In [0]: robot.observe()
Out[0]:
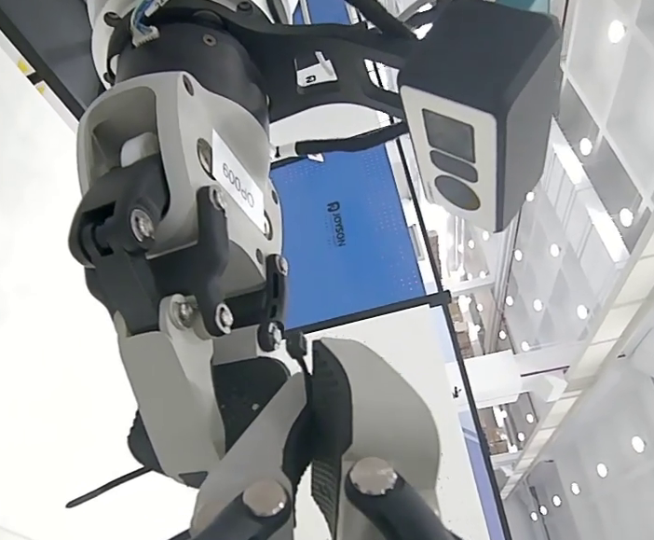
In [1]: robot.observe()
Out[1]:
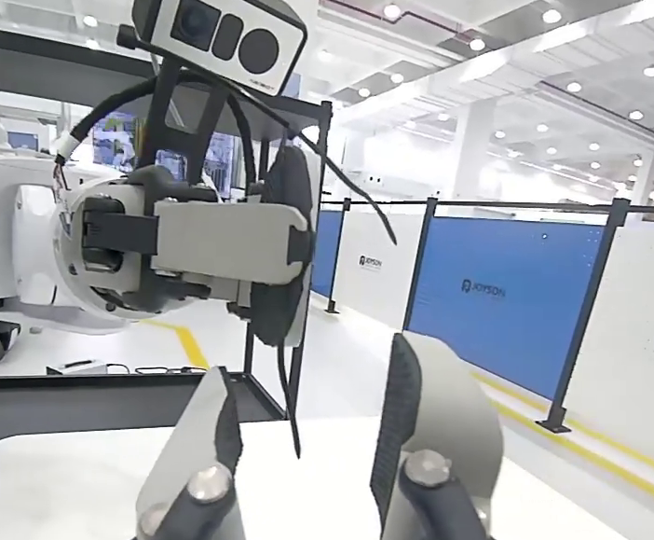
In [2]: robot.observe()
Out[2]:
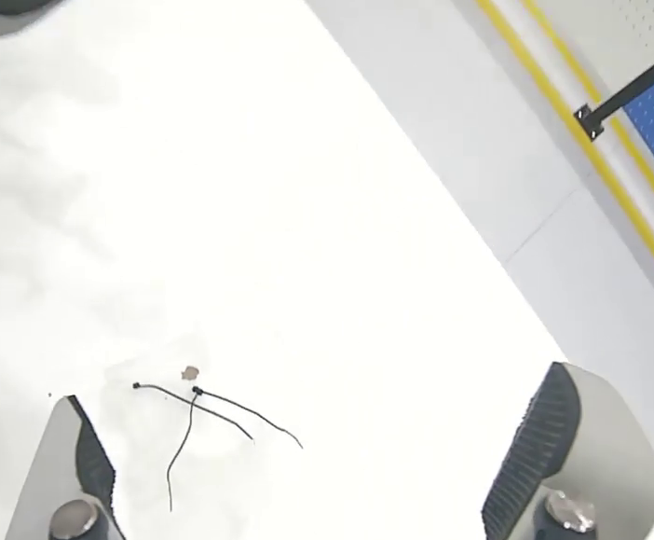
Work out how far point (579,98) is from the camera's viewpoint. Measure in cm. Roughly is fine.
175

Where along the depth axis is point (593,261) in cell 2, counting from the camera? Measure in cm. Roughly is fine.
169

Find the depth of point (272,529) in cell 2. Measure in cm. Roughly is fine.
32

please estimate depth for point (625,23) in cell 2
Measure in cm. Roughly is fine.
152

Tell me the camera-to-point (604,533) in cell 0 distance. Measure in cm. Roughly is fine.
489

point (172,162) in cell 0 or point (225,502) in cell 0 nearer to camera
point (225,502) in cell 0

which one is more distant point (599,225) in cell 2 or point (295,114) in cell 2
point (599,225) in cell 2

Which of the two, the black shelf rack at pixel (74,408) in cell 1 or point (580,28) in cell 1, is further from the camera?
point (580,28) in cell 1

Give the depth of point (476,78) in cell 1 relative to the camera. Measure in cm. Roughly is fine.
477

